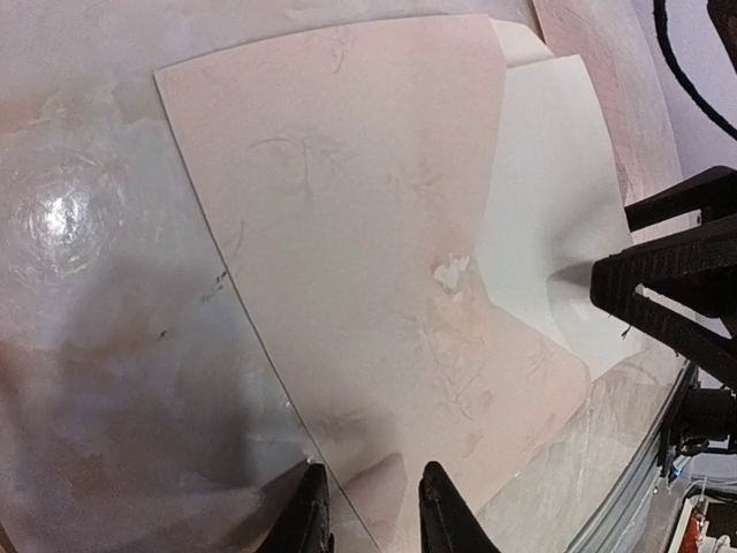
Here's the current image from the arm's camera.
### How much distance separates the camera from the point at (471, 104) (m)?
0.139 m

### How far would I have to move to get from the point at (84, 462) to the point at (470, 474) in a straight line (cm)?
12.2 cm

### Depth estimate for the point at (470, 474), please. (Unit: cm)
13.2 cm

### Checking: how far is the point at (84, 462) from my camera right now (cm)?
6.4 cm

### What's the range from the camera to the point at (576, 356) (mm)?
181 mm

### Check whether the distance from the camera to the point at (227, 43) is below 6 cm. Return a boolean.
false

